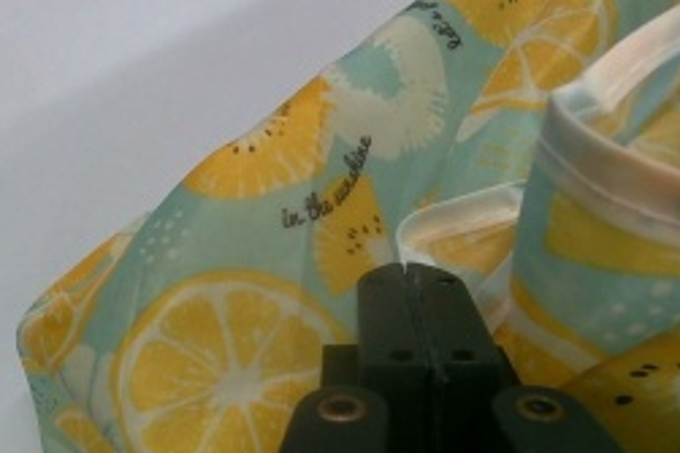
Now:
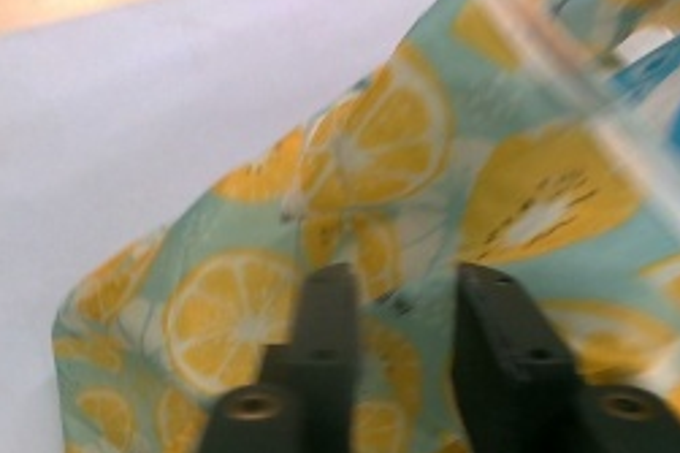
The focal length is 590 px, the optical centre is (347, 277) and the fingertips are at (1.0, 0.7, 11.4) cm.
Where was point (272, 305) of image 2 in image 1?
[268, 351]
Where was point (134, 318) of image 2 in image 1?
[78, 371]
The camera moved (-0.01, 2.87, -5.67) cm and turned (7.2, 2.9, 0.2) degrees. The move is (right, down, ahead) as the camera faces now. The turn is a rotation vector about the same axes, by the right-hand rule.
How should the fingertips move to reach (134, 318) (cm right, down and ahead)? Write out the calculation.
Match in image 1: (78, 371)
Lens distortion: small
Without the rotation = (78, 371) rotated by (-7.2, -2.9, -0.2) degrees = (33, 454)
Disparity in y = 454 - 318 = 136 px
Pixels from centre = 454 - 277 = 177 px
Depth = (focal length * move down - pixels from centre * move ahead) / disparity = (590 * 2.87 - 177 * (-5.67)) / 136 = (1693.3 - (-1003.59)) / 136 = 2696.89 / 136 = 19.8 cm
Right of the camera = (x - centre x) * depth / focal length = (134 - 347) * 19.8 / 590 = -7.1 cm
Down from the camera = (y - centre y) * depth / focal length = (318 - 277) * 19.8 / 590 = 1.4 cm
From the fingertips = (right, down, depth) - fingertips = (-7.1, 1.4, 19.8) - (1.0, 0.7, 11.4) = (-8.1, 0.7, 8.4) cm
Between the fingers? no
